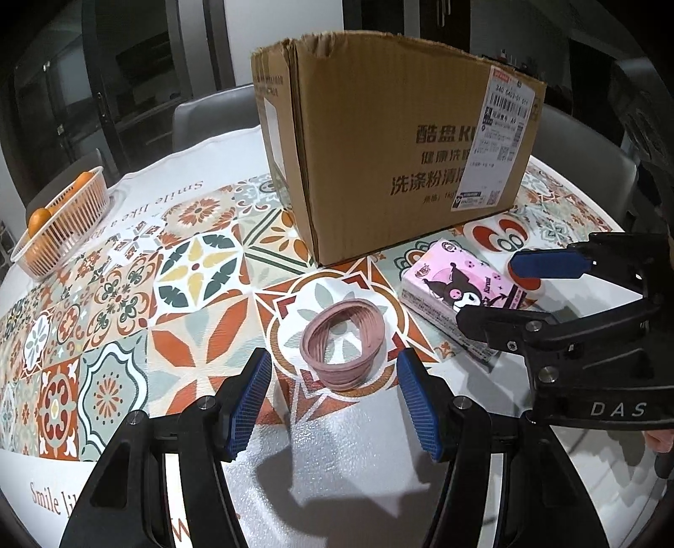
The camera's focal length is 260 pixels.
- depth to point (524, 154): 170 millimetres.
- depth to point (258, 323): 159 millimetres.
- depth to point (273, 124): 143 millimetres.
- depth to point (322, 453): 109 millimetres.
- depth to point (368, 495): 93 millimetres.
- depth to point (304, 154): 118 millimetres.
